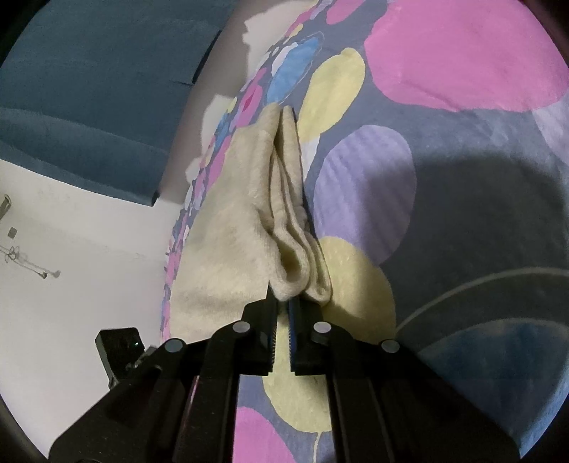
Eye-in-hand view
Prompt: How far from the camera would you say the point at <319, 56> is?
Response: The camera sees the point at <319, 56> at a depth of 7.7 inches.

Prompt: Tell me the distance from the camera to the point at <269, 51>.
Response: The camera depth at the point at <269, 51> is 18.0 inches.

Prompt: Tell me the distance from the camera to the point at <449, 162>.
Response: From the viewpoint of this photo, the point at <449, 162> is 2.5 inches away.

Prompt: distance from camera to the point at <235, 60>?
Response: The distance from the camera to the point at <235, 60> is 20.8 inches.

Prompt: From where this photo was taken, how far away is the point at <345, 175>?
Response: In camera coordinates, the point at <345, 175> has a depth of 4.6 inches.

